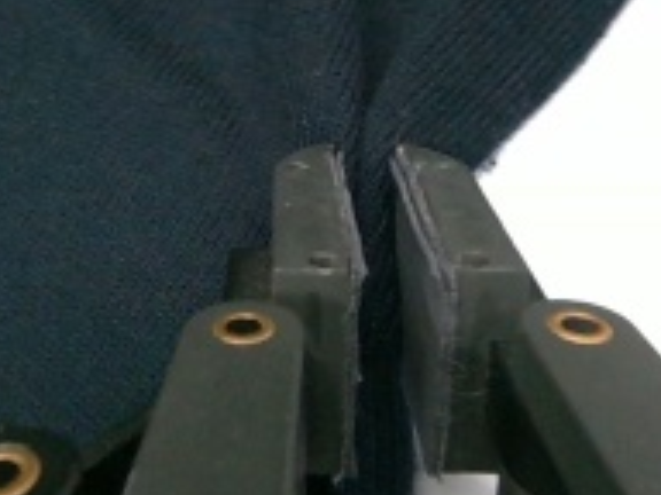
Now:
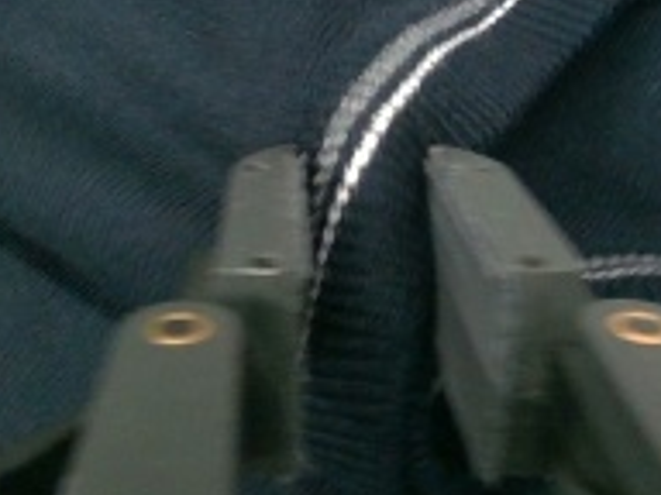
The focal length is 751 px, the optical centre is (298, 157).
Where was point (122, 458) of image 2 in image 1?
on the gripper
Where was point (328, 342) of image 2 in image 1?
moved
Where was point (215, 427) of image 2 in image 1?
on the gripper
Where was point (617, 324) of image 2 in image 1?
on the gripper
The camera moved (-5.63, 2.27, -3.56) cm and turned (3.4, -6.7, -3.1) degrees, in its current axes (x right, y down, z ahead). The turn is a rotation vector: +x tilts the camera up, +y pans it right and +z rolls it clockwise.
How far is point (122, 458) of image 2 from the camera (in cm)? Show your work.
Same point in image 1: it moves with the camera, so can't triangulate
Estimated depth ≈ 5.3 cm
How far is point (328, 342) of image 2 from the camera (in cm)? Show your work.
Same point in image 1: it moved, so can't triangulate
Estimated depth ≈ 10.0 cm
